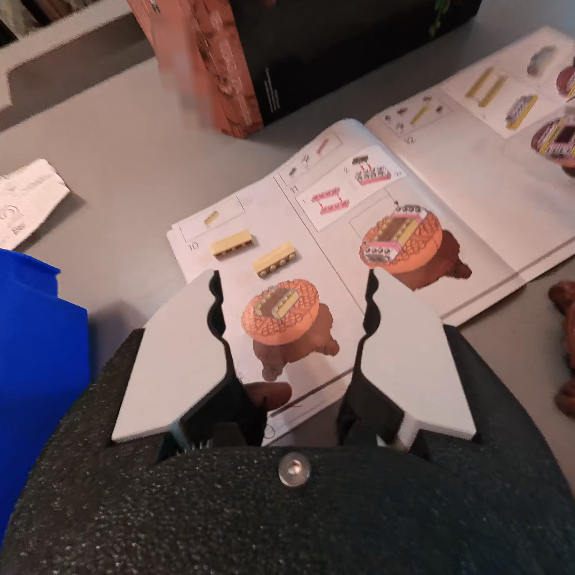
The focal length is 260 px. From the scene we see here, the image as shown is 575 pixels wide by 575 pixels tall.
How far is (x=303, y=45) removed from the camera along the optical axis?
0.206 m

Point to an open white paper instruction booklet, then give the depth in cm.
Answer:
[422,190], 19.3 cm

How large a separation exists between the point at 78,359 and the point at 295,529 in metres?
0.192

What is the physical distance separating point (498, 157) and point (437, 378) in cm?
21.5

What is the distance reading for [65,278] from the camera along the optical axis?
0.733 ft

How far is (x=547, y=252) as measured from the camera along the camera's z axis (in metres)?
0.165

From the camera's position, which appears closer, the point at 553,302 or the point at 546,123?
the point at 553,302

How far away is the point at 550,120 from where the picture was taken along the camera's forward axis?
20.0 cm

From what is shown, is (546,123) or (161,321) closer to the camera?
(161,321)

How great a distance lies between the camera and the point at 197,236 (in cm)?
21.7

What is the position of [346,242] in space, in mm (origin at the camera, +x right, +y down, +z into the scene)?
(43, -33, 191)

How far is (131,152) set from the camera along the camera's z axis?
266 mm

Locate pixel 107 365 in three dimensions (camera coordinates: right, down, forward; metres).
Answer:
(-0.052, 0.023, 0.078)

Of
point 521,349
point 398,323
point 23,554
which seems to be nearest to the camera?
point 23,554

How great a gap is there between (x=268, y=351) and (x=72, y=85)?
0.409m

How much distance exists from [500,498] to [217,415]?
0.063m

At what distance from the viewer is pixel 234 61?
195 millimetres

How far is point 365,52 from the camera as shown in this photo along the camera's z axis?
0.765 feet
